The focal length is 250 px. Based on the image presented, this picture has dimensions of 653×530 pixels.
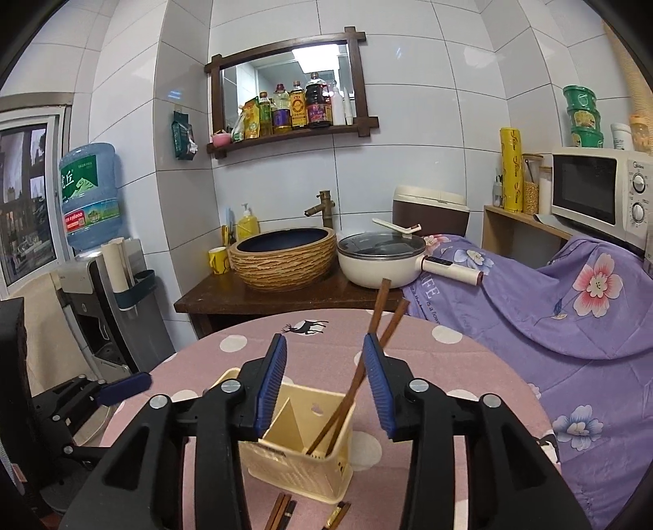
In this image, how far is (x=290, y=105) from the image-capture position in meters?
0.848

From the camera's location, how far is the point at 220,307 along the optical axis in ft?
2.499

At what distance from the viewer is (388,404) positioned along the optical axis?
7.6 centimetres

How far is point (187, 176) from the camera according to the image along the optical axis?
2.851ft

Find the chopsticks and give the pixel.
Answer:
(382,302)

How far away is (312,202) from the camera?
3.529 ft

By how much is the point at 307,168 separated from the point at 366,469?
106.0cm

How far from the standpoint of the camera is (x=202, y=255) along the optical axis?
3.260 ft

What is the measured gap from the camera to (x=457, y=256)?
25.26 inches

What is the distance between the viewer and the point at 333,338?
54.5 centimetres

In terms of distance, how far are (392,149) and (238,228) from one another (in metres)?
0.768

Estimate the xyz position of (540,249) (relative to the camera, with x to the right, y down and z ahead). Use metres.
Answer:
(0.897, -0.106, 0.757)

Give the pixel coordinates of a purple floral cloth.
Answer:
[571, 302]

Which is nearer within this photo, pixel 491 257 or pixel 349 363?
pixel 349 363

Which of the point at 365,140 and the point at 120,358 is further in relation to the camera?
the point at 365,140

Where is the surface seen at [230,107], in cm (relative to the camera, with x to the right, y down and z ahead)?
(-46.4, -81.0, 95.5)

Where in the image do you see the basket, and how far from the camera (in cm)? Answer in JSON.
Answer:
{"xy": [294, 461], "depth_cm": 16.0}

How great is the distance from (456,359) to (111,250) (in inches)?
38.12

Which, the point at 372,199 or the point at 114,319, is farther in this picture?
the point at 372,199

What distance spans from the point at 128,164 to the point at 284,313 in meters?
0.838
